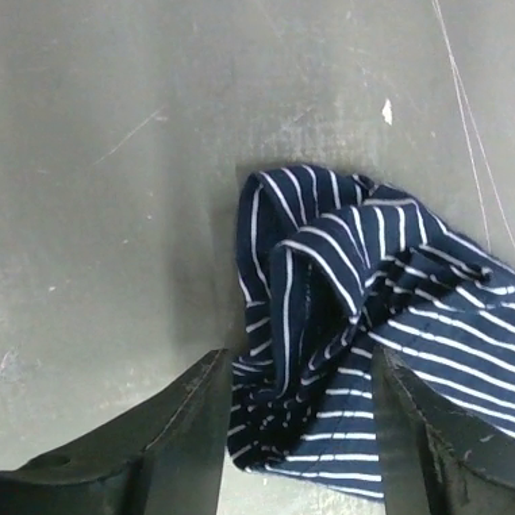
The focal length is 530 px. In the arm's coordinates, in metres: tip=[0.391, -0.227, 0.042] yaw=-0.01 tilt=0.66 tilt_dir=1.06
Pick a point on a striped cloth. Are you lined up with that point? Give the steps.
Striped cloth: pixel (350, 268)
Where the gripper would land, going straight down: (299, 363)
Error right in the picture ≈ 0.010 m
Error up in the picture ≈ 0.029 m
Picture right, in the arm's axes = (cos(yaw), sin(yaw)) = (cos(-0.01), sin(-0.01)) = (1.000, -0.010)
Picture up, in the arm's axes = (-sin(yaw), cos(yaw)) = (0.010, 1.000)
Move = error right * picture right + error up * picture up = 0.010 * (1.000, -0.010) + 0.029 * (0.010, 1.000) = (0.010, 0.029) m
Target = tip + move = (0.391, -0.227) + (0.010, 0.029) = (0.401, -0.198) m
Length of the move = sqrt(0.010^2 + 0.029^2) = 0.031 m
Lined up (within 0.02 m)? 0.031 >= 0.02, so no
